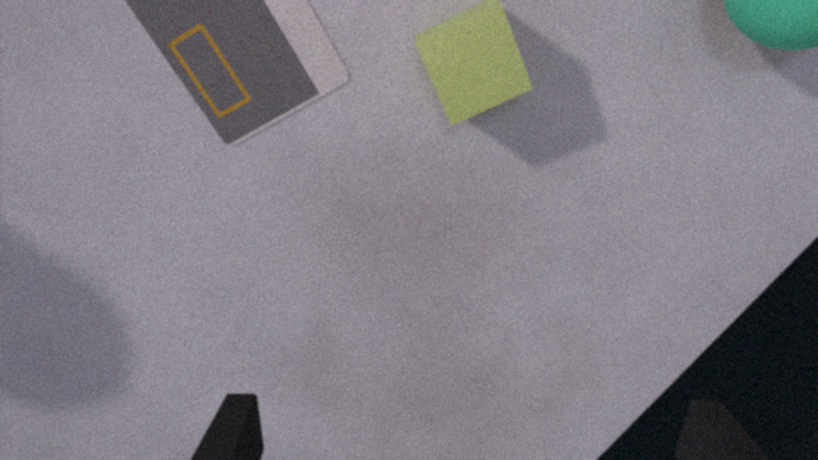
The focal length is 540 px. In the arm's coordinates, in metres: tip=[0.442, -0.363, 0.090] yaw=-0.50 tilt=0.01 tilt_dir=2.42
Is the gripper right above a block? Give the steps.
Block: at (473, 60)
Where the gripper would land: (441, 189)
Error right in the picture ≈ 0.007 m
Error up in the picture ≈ 0.053 m
Picture right, in the arm's axes = (cos(yaw), sin(yaw)) = (cos(-0.50), sin(-0.50)) = (0.878, -0.479)
Picture up, in the arm's axes = (-sin(yaw), cos(yaw)) = (0.479, 0.878)
Move = error right × picture right + error up × picture up = 0.007 × (0.878, -0.479) + 0.053 × (0.479, 0.878) = (0.032, 0.043) m
Target = tip + move = (0.442, -0.363) + (0.032, 0.043) = (0.474, -0.320) m
Length of the move = √(0.032² + 0.043²) = 0.054 m
Lined up (within 0.02 m)? 0.054 ≥ 0.02, so no
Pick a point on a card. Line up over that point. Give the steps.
Card: at (244, 58)
Where the gripper would land: (441, 189)
Error right in the picture ≈ -0.070 m
Error up in the picture ≈ 0.048 m
Picture right, in the arm's axes = (cos(yaw), sin(yaw)) = (cos(-0.50), sin(-0.50)) = (0.878, -0.479)
Picture up, in the arm's axes = (-sin(yaw), cos(yaw)) = (0.479, 0.878)
Move = error right × picture right + error up × picture up = -0.070 × (0.878, -0.479) + 0.048 × (0.479, 0.878) = (-0.038, 0.076) m
Target = tip + move = (0.442, -0.363) + (-0.038, 0.076) = (0.404, -0.287) m
Length of the move = √((-0.038)² + 0.076²) = 0.085 m
Lined up before the move (within 0.02 m)? 0.085 ≥ 0.02, so no
